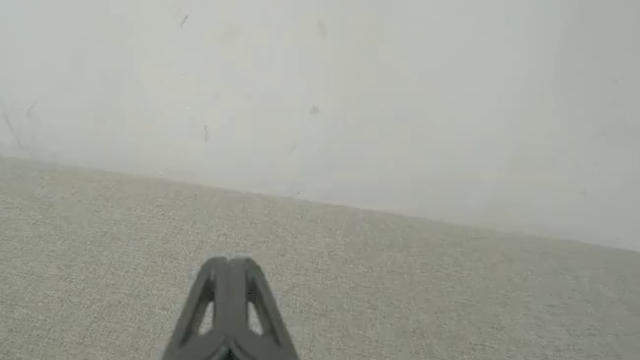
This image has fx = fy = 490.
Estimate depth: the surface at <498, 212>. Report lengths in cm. 61.5 cm.
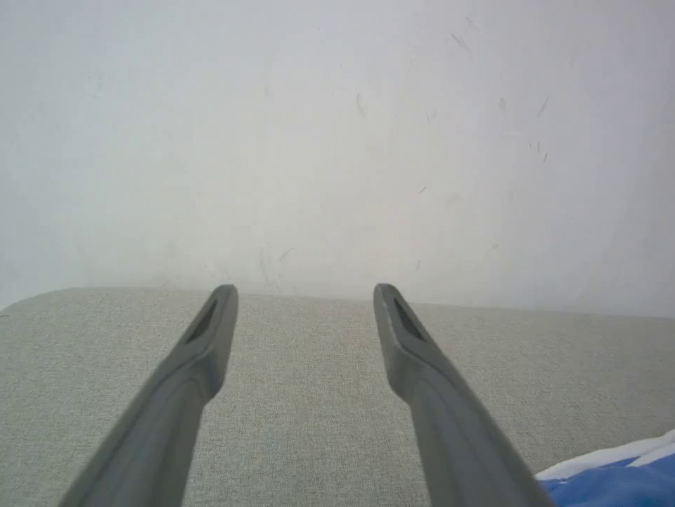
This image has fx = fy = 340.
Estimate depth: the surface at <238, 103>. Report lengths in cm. 46.1 cm.
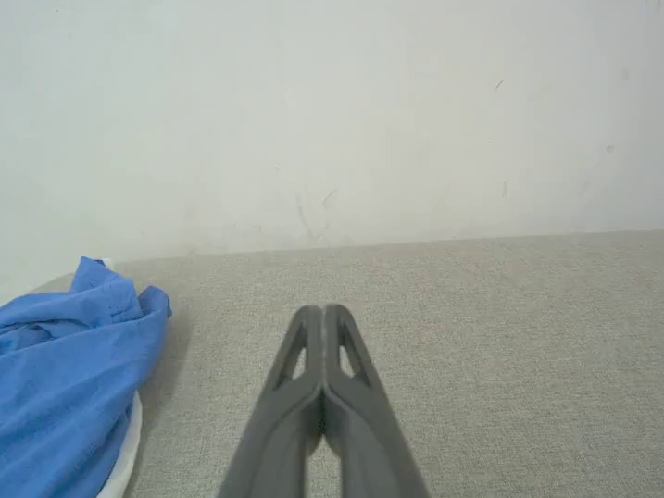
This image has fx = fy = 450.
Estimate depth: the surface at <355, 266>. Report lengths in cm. 43.4 cm.
